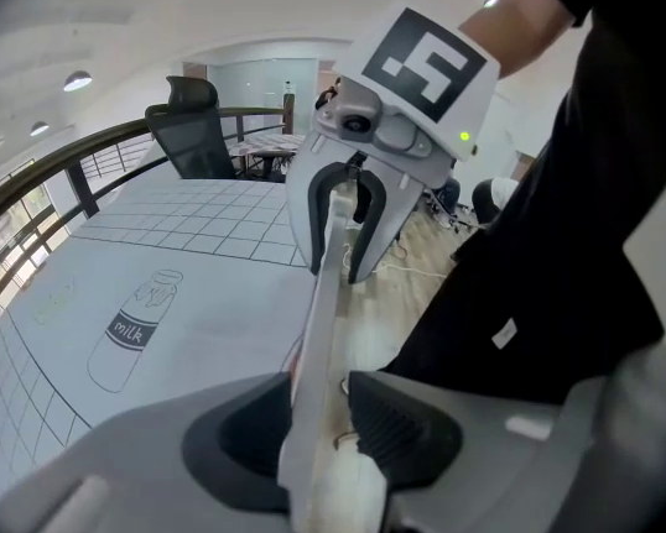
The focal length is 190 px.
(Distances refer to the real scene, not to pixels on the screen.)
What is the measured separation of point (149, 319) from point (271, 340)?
172 mm

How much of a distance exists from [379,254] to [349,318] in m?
1.014

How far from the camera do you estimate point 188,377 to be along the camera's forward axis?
0.138 meters

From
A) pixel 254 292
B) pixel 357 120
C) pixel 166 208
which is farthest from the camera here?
pixel 166 208

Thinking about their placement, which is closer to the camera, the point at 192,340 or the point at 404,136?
the point at 404,136

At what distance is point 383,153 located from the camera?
11.8cm

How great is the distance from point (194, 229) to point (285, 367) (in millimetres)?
325

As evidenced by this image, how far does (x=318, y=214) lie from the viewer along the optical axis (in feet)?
0.467

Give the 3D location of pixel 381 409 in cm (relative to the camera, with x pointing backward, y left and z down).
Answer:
(-7.9, -2.6, 7.3)

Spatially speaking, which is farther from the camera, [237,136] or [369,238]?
[237,136]

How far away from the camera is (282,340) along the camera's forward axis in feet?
0.626

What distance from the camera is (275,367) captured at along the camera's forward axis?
16.7cm

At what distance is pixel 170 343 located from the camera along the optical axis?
15.8 centimetres

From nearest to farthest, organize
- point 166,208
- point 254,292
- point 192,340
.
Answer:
point 192,340, point 254,292, point 166,208

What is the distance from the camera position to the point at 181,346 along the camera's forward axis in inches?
6.25

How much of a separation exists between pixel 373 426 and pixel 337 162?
171mm

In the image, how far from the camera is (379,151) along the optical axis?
117mm

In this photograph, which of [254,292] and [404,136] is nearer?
[404,136]

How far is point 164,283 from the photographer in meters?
0.213

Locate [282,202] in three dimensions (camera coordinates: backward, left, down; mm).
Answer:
(-430, 119, -158)

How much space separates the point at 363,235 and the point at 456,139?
0.092 metres

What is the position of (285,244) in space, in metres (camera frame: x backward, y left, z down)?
(-0.314, 0.082, -0.039)

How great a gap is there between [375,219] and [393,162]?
0.043 m
